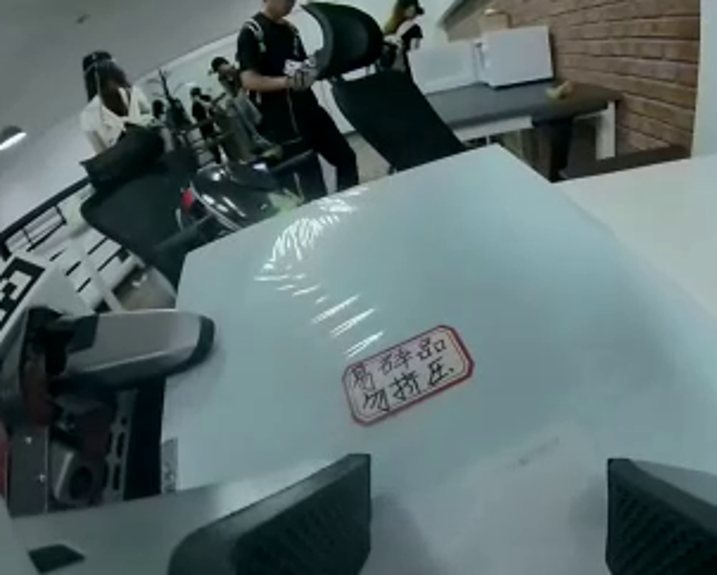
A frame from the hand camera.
Q1. Tell me how much more distant point <670, 203> is than point <701, 281>. [cm] Roughly is fine.
A1. About 10 centimeters.

Q2. Please tell me the depth of point <547, 134> as seen from the camera. [cm] Roughly is fine.
A2. 97 centimeters, roughly.

Q3. What's the distance to point <511, 103> from the camera position in cm? Roughly is fine.
A3. Somewhere near 111 centimeters.

Q4. How far away from the viewer does point <680, 143> sit in cm? Roughly is fine.
A4. About 66 centimeters from the camera.

Q5. How far away from the viewer does point <167, 359> sit in cm? Roughly is fine.
A5. I'd estimate 18 centimeters.

Q6. What's the distance from my viewpoint to point <442, 127> in cm? Roughly is fine.
A6. 97 centimeters, roughly.

